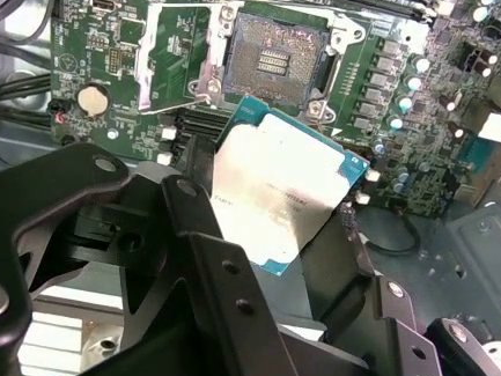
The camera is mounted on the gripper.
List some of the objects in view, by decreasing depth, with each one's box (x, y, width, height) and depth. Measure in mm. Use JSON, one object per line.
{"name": "black cable", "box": [364, 212, 57, 45], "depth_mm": 320}
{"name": "metal CPU socket", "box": [222, 13, 107, 93], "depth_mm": 293}

